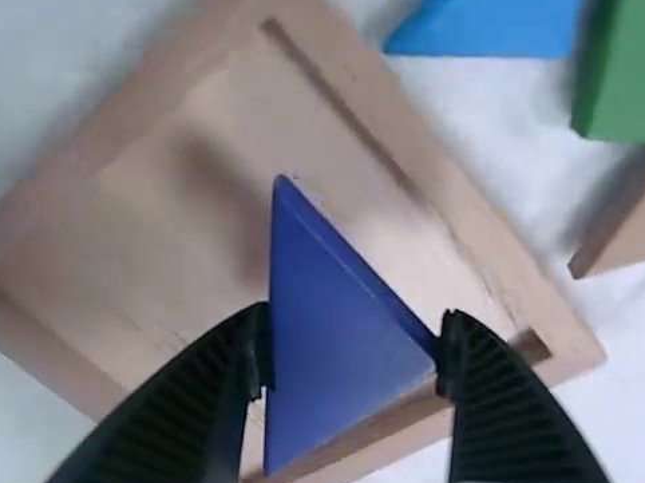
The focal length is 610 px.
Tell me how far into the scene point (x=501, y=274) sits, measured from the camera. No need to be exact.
6 inches

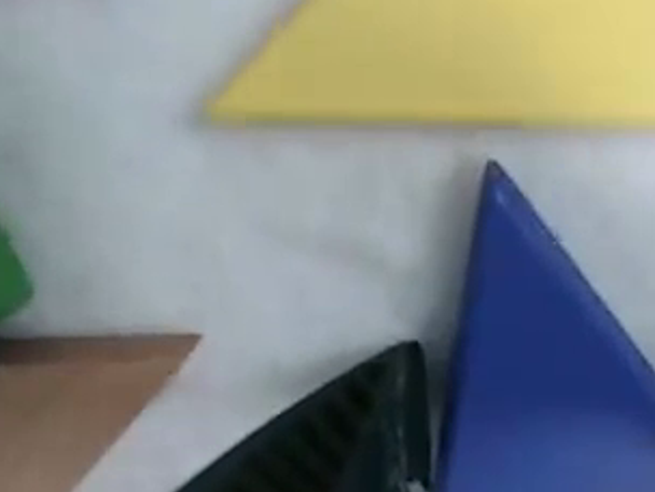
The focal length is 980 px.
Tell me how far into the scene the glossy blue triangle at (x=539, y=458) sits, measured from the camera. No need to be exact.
5 inches

